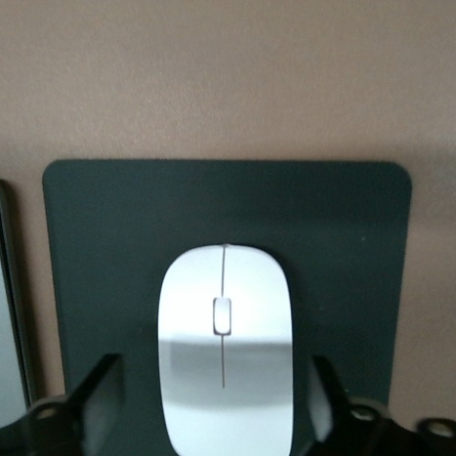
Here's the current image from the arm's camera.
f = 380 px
the mouse near (x=224, y=352) less than 3 cm from the end effector fingertips
(Y/N)
Y
